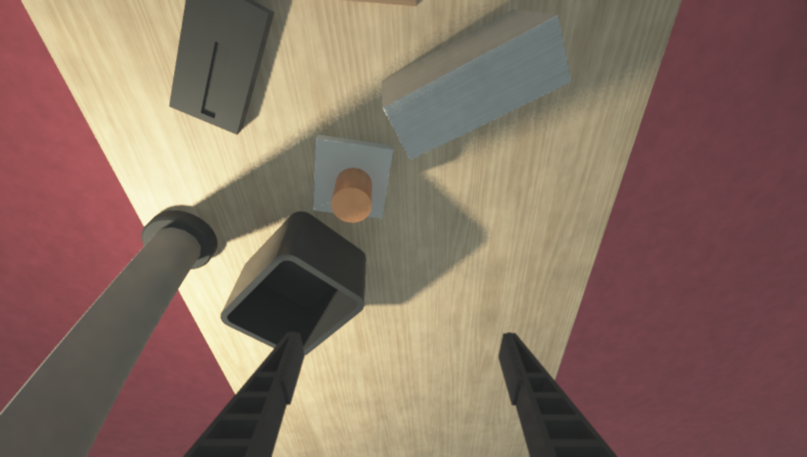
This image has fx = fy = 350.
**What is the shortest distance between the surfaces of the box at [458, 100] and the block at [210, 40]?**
~12.4 cm.

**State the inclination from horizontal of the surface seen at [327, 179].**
~0°.

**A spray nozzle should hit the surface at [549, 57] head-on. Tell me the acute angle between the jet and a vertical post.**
~0°.

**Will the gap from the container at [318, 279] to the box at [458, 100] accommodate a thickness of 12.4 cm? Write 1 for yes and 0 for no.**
1

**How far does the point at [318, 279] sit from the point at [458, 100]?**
~35.3 cm.

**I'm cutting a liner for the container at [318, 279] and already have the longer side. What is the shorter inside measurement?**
~11.6 cm.

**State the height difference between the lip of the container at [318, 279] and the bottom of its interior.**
~8.9 cm.

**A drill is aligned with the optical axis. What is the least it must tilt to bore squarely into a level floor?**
~34°.

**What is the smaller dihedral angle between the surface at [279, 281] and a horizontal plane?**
~0°.

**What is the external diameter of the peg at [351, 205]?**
~4.6 cm.

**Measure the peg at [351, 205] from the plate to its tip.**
~5.5 cm.

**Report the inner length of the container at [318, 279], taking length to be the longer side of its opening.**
~13.7 cm.

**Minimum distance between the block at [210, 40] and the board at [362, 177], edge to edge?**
~8.1 cm.

